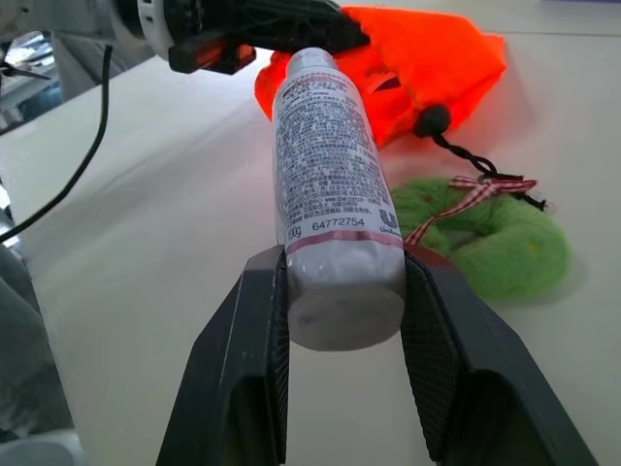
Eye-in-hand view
What's the range from the camera to the fuzzy green disc? Give it in millimeters. -> 150
which one closer to camera, the spot at pixel x=277, y=59 or the spot at pixel x=62, y=261? -> spot at pixel x=277, y=59
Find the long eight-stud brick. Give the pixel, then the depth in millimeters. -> long eight-stud brick not found
